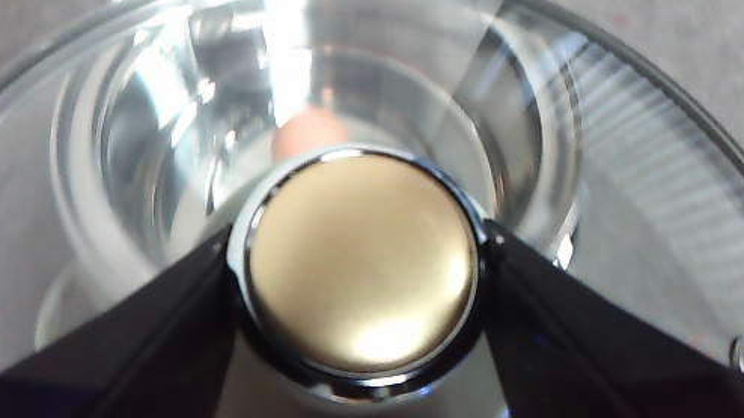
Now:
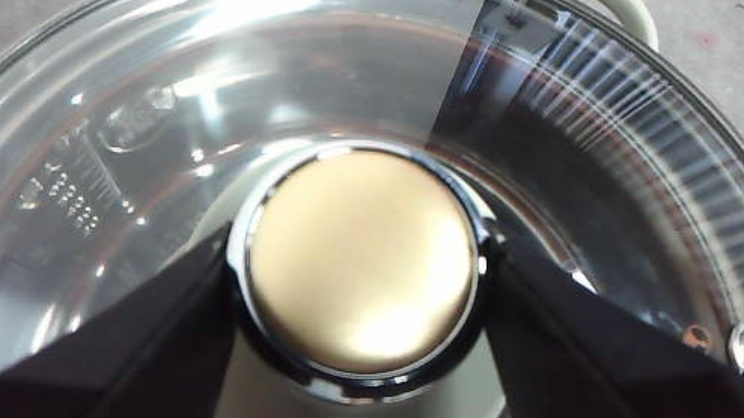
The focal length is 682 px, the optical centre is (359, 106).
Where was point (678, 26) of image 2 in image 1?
[600, 10]
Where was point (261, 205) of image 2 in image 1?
moved
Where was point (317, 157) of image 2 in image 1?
moved
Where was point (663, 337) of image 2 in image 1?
on the gripper
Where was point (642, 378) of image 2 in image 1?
on the gripper
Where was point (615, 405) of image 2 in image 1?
on the gripper
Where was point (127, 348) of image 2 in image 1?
on the gripper
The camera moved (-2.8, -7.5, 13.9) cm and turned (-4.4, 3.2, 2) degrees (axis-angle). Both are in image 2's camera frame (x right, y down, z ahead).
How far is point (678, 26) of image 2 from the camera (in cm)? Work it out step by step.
Match in image 1: (600, 10)
Lens distortion: small
Corrected for the turn = (600, 10) rotated by (4.4, -3.2, -2) degrees = (557, -50)
Parallax in x = 557 − 678 = -121 px
Pixels from centre = 557 − 359 = 198 px
Depth = (focal length × move right − pixels from centre × move ahead) / parallax = (682 × (-2.8) − 198 × 13.9) / (-121) = (-1909.6 − 2752.2) / (-121) = -4661.8 / (-121) = 38.5 cm
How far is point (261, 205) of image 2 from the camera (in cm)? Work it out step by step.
Match in image 1: it moved, so can't triangulate
Depth by eye ≈ 11.3 cm
